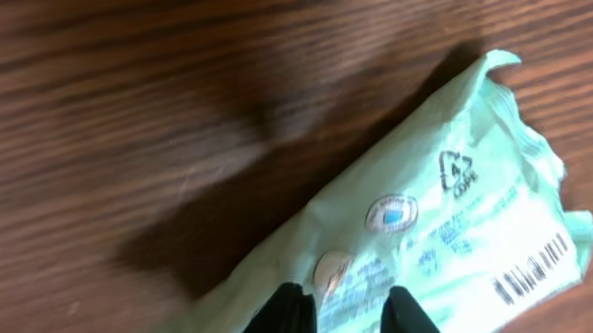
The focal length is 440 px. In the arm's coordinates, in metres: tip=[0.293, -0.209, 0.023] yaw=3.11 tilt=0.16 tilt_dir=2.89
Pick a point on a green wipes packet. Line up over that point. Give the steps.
Green wipes packet: at (440, 219)
Spot straight below the gripper: (336, 294)
Offset right in the picture ~ 0.025 m
Offset up in the picture ~ 0.015 m
Picture right, in the arm's axes = (cos(yaw), sin(yaw)) = (cos(3.11), sin(3.11)) = (-1.000, 0.032)
Picture up, in the arm's axes = (-sin(yaw), cos(yaw)) = (-0.032, -1.000)
Move = offset right * picture right + offset up * picture up = 0.025 * (-1.000, 0.032) + 0.015 * (-0.032, -1.000) = (-0.025, -0.014) m
Target = tip + move = (0.293, -0.209) + (-0.025, -0.014) = (0.268, -0.223) m
Length of the move = sqrt((-0.025)**2 + (-0.014)**2) = 0.029 m
Lined up before the move (within 0.02 m)? 0.029 >= 0.02, so no
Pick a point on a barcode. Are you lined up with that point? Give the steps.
Barcode: at (519, 280)
Spot straight below the gripper: (336, 294)
Offset right in the picture ~ 0.047 m
Offset up in the picture ~ -0.007 m, after correcting for the viewing angle (in raw pixels, the point is above the landing spot)
Picture right, in the arm's axes = (cos(yaw), sin(yaw)) = (cos(3.11), sin(3.11)) = (-1.000, 0.032)
Picture up, in the arm's axes = (-sin(yaw), cos(yaw)) = (-0.032, -1.000)
Move = offset right * picture right + offset up * picture up = 0.047 * (-1.000, 0.032) + (-0.007) * (-0.032, -1.000) = (-0.047, 0.009) m
Target = tip + move = (0.293, -0.209) + (-0.047, 0.009) = (0.246, -0.200) m
Length of the move = sqrt((-0.047)**2 + 0.009**2) = 0.048 m
Lined up (within 0.02 m)? 0.048 >= 0.02, so no
